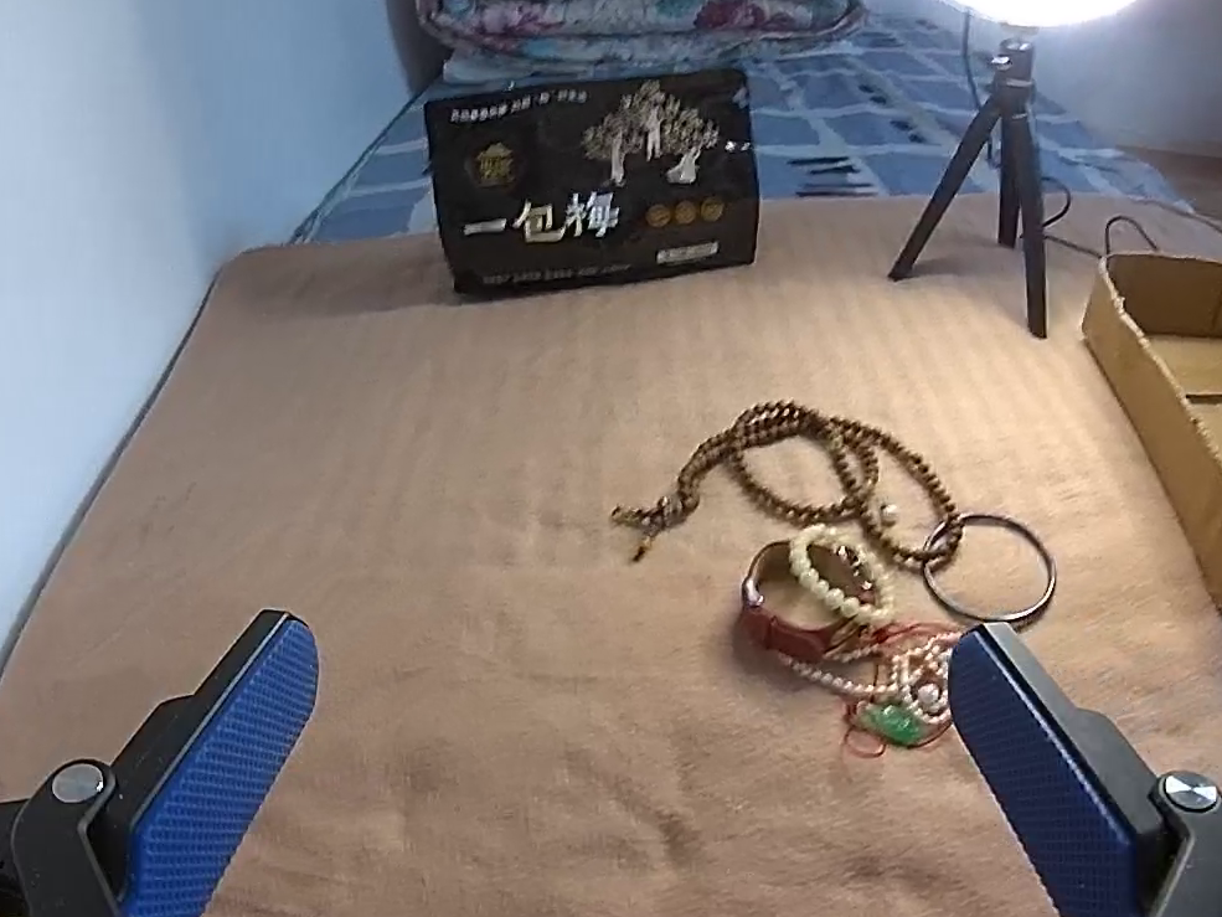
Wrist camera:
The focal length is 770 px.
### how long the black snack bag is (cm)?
Approx. 23.6 cm.

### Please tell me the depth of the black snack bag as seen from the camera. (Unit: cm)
Approx. 54.1 cm.

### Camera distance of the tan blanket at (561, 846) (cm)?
Approx. 25.7 cm.

